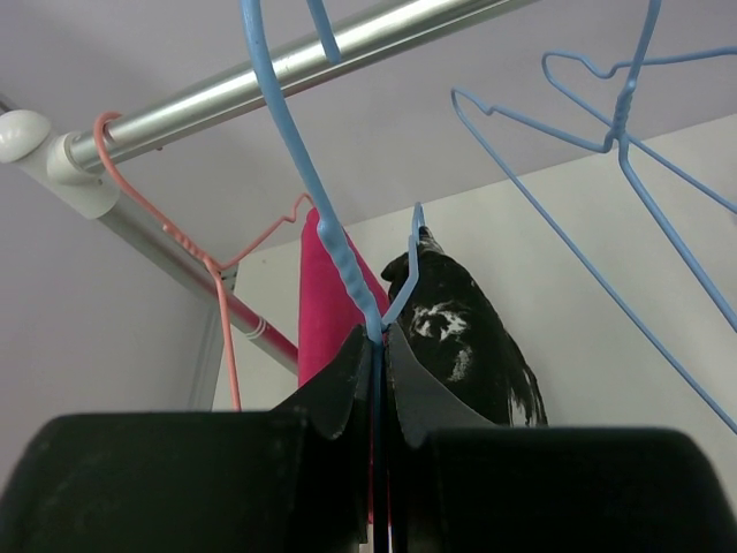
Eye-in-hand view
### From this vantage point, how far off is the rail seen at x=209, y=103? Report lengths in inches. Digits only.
8.0

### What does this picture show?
A gripper's dark jaws are below coloured wire hangers and a shiny metal rail, with pink and black-and-white fabric hanging behind, seen from a low angle.

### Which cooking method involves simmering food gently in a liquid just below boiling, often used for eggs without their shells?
Poaching

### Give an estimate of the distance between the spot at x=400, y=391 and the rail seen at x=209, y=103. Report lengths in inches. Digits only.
6.8

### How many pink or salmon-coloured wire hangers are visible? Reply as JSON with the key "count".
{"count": 1}

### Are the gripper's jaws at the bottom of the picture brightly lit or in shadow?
They are in shadow and look almost black.

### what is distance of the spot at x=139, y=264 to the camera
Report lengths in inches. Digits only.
29.5

